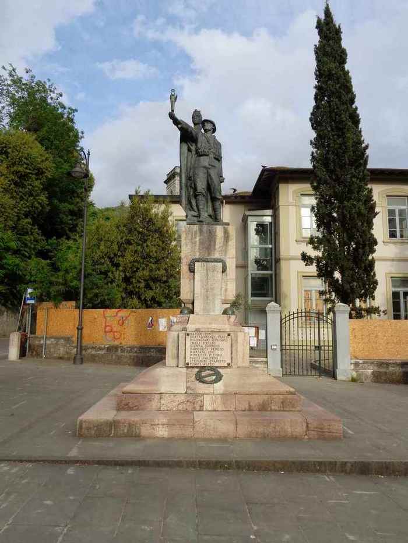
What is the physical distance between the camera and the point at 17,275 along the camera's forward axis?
24453 mm

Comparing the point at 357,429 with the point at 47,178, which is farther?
the point at 47,178

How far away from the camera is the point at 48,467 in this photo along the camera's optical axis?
4.25m

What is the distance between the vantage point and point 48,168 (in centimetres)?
2683

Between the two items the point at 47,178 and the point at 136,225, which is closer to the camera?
the point at 136,225

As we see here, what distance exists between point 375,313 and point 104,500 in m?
14.9

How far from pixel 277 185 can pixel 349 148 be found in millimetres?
6790

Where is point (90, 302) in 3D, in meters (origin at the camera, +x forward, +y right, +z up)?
(17.95, -5.09, -1.39)

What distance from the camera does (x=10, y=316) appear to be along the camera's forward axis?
2623 centimetres

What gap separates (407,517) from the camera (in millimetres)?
3303

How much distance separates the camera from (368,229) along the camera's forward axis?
643 inches

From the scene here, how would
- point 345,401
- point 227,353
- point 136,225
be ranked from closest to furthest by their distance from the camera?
point 227,353 → point 345,401 → point 136,225

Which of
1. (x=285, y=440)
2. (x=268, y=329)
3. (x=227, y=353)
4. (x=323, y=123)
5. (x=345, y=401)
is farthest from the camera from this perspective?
(x=323, y=123)

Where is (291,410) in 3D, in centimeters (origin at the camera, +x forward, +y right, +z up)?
(550, 120, -191)

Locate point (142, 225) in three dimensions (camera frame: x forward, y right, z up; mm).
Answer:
(20609, -3166, 2371)

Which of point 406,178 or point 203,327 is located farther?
point 406,178

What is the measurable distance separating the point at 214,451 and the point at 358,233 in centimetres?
1376

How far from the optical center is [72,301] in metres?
16.5

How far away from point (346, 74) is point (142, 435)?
1739 cm

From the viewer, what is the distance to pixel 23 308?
16.6m

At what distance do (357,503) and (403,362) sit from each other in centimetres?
981

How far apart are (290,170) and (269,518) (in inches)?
815

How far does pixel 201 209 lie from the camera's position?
298 inches
